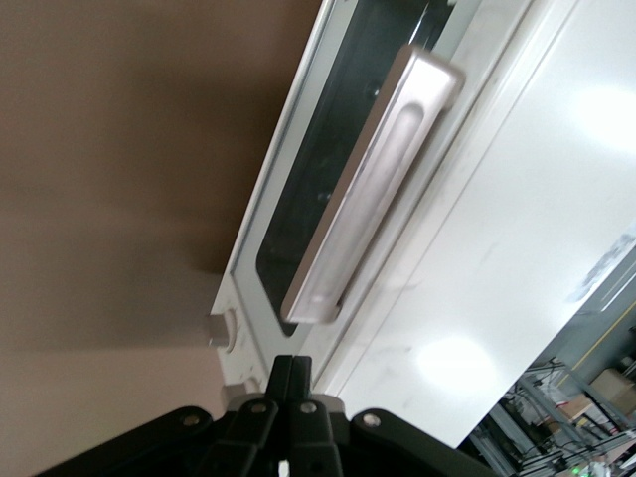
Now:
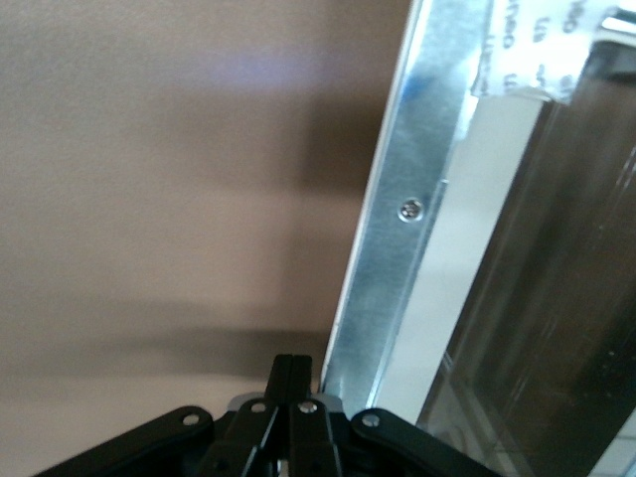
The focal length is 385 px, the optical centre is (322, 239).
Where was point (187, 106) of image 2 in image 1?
out of view
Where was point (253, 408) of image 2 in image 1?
on the gripper
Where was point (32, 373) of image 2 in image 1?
out of view
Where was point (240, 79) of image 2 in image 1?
out of view
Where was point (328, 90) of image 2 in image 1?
out of view
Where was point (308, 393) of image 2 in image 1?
on the gripper
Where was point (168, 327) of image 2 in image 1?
out of view
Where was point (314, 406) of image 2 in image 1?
on the gripper
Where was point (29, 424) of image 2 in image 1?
out of view
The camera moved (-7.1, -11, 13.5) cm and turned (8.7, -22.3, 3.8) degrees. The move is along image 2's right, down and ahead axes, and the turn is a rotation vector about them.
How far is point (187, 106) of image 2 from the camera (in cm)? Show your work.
Match in image 1: out of view, so can't triangulate
Depth ≈ 12.1 cm
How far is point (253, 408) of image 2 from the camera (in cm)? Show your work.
Match in image 1: it moves with the camera, so can't triangulate
Depth ≈ 10.6 cm
